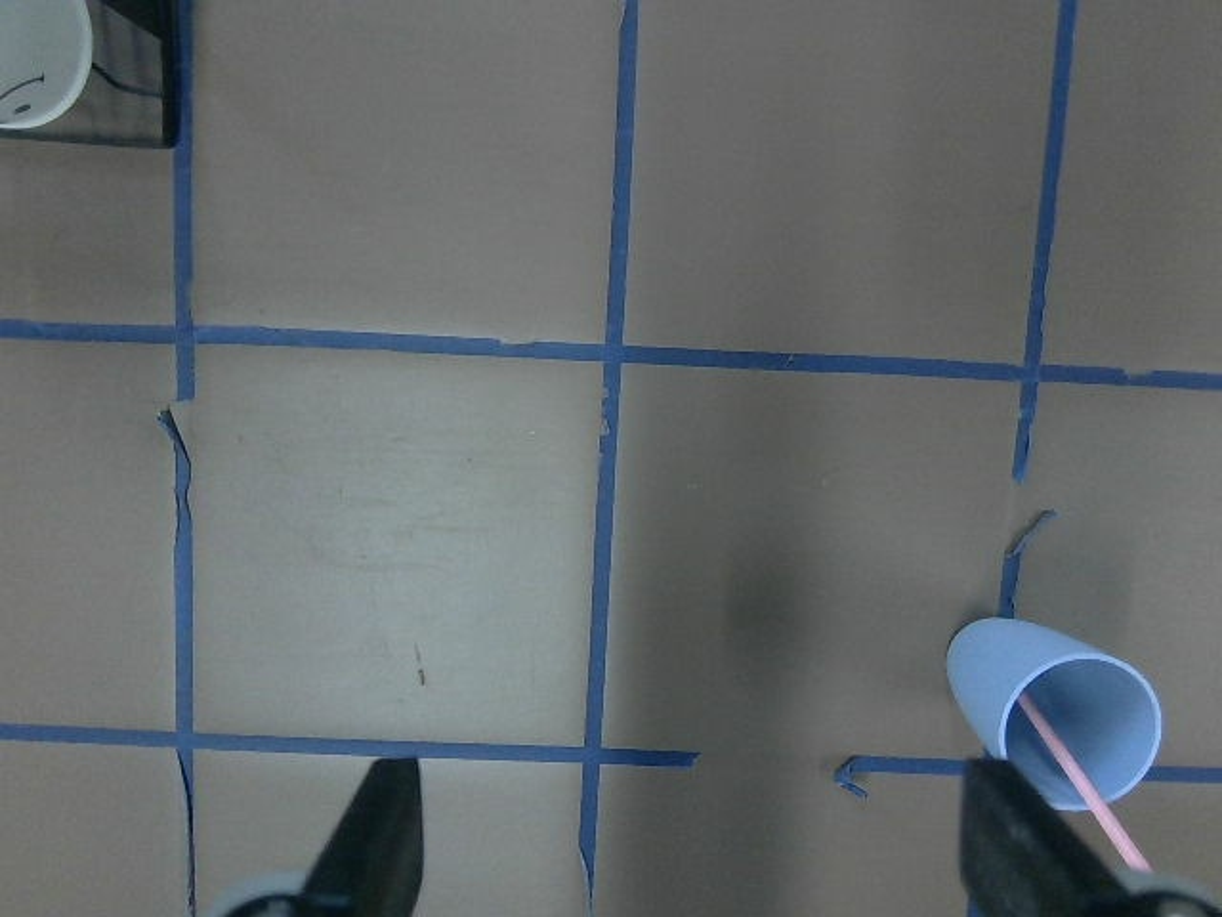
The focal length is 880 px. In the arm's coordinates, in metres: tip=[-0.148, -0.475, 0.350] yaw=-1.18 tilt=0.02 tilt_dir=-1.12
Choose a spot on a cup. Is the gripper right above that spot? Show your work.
Cup: pixel (1056, 713)
Spot straight below the gripper: (626, 496)
Offset right in the picture ≈ 0.241 m
Offset up in the picture ≈ -0.122 m
Picture right, in the arm's axes = (cos(yaw), sin(yaw)) = (cos(-1.18), sin(-1.18)) = (0.381, -0.925)
Picture up, in the arm's axes = (-sin(yaw), cos(yaw)) = (0.925, 0.381)
Move = offset right × picture right + offset up × picture up = 0.241 × (0.381, -0.925) + (-0.122) × (0.925, 0.381) = (-0.021, -0.269) m
Target = tip + move = (-0.148, -0.475) + (-0.021, -0.269) = (-0.169, -0.744) m
Length of the move = √((-0.021)² + (-0.269)²) = 0.270 m
Lined up (within 0.02 m)? 0.270 ≥ 0.02, so no
